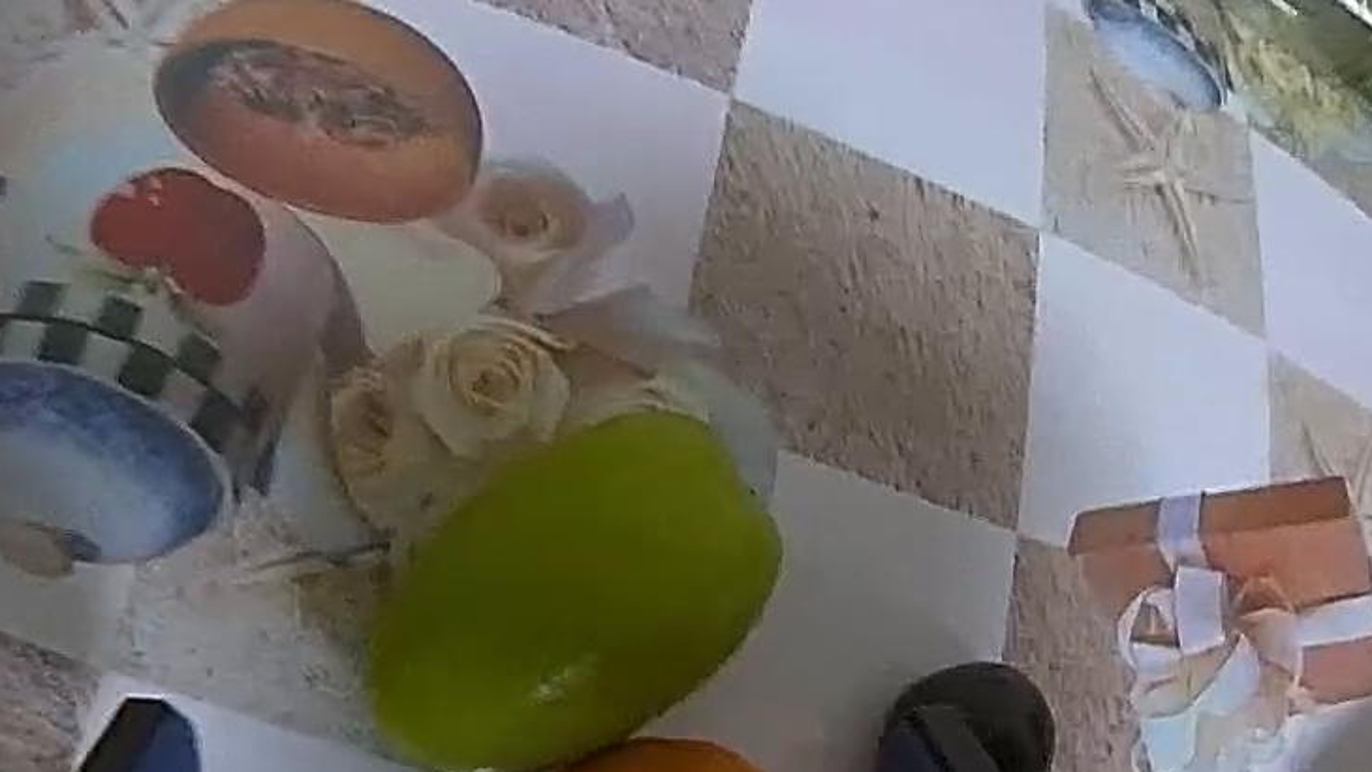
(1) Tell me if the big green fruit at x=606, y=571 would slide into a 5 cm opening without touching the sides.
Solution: yes
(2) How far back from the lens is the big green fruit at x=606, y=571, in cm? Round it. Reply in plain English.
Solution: That's 13 cm.
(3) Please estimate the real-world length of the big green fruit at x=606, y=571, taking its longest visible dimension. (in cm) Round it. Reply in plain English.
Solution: It measures roughly 5 cm.
